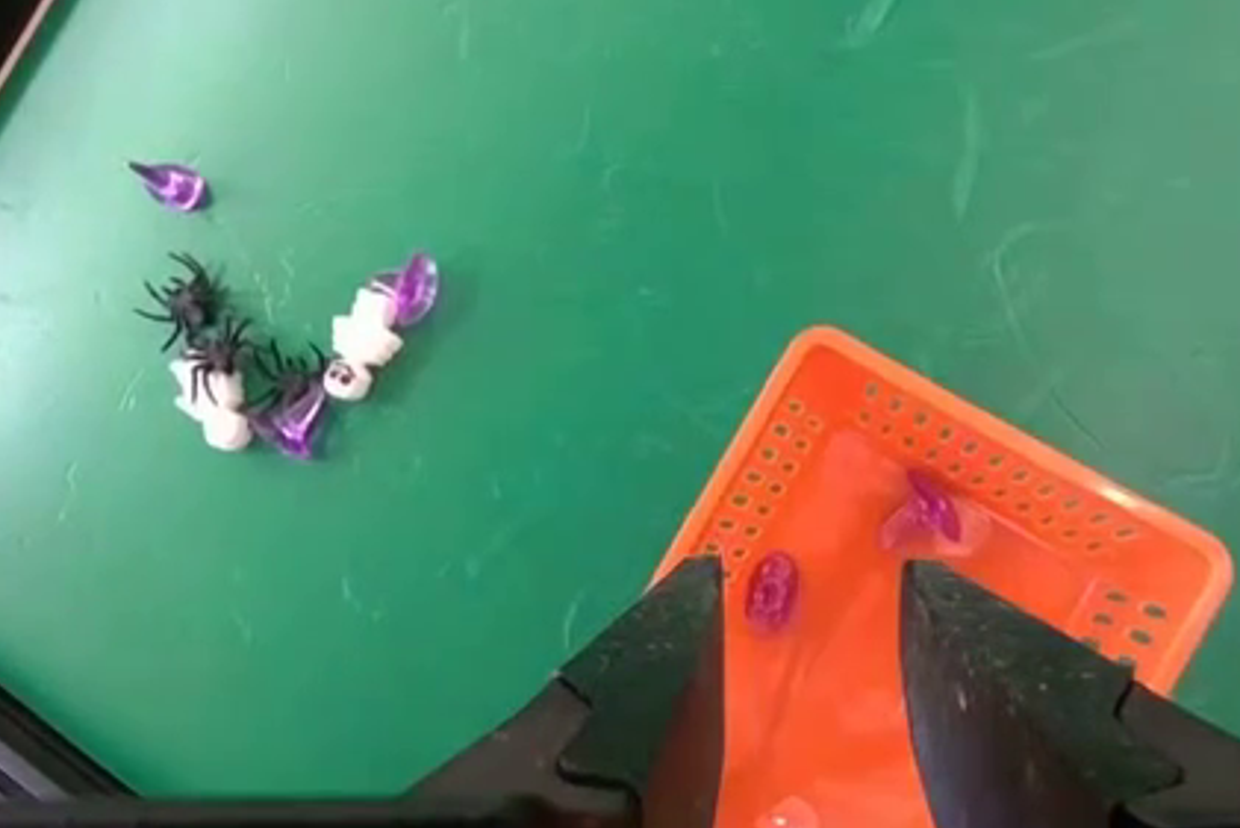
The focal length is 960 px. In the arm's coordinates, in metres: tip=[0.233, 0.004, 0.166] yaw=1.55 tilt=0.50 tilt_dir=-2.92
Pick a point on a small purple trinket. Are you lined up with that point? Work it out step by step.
Small purple trinket: pixel (773, 573)
Where the gripper would land: (841, 575)
Error right in the picture ≈ -0.020 m
Error up in the picture ≈ 0.001 m
Picture right, in the arm's axes = (cos(yaw), sin(yaw)) = (cos(1.55), sin(1.55)) = (0.021, 1.000)
Picture up, in the arm's axes = (-sin(yaw), cos(yaw)) = (-1.000, 0.021)
Move = error right × picture right + error up × picture up = -0.020 × (0.021, 1.000) + 0.001 × (-1.000, 0.021) = (-0.001, -0.020) m
Target = tip + move = (0.233, 0.004) + (-0.001, -0.020) = (0.232, -0.016) m
Distance to move = √((-0.001)² + (-0.020)²) = 0.02002 m
Lined up (within 0.02 m)? 0.02002 ≥ 0.02, so no
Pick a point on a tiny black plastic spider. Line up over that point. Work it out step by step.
Tiny black plastic spider: pixel (192, 296)
Where the gripper would land: (841, 575)
Error right in the picture ≈ -0.217 m
Error up in the picture ≈ 0.095 m
Picture right, in the arm's axes = (cos(yaw), sin(yaw)) = (cos(1.55), sin(1.55)) = (0.021, 1.000)
Picture up, in the arm's axes = (-sin(yaw), cos(yaw)) = (-1.000, 0.021)
Move = error right × picture right + error up × picture up = -0.217 × (0.021, 1.000) + 0.095 × (-1.000, 0.021) = (-0.100, -0.215) m
Target = tip + move = (0.233, 0.004) + (-0.100, -0.215) = (0.133, -0.211) m
Distance to move = √((-0.100)² + (-0.215)²) = 0.237 m
Lined up already (within 0.02 m)? 0.237 ≥ 0.02, so no
